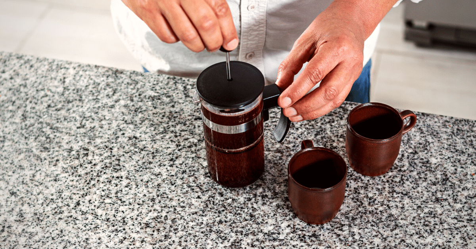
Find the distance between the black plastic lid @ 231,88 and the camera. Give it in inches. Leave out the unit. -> 35.5
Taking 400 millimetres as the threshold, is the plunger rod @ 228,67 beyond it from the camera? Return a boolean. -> true
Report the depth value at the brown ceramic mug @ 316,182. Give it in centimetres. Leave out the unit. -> 98.1
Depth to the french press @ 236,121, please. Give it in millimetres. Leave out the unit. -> 909
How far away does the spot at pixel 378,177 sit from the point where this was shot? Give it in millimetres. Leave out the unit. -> 1023
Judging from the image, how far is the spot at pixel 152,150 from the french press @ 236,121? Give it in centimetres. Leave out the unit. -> 23.3
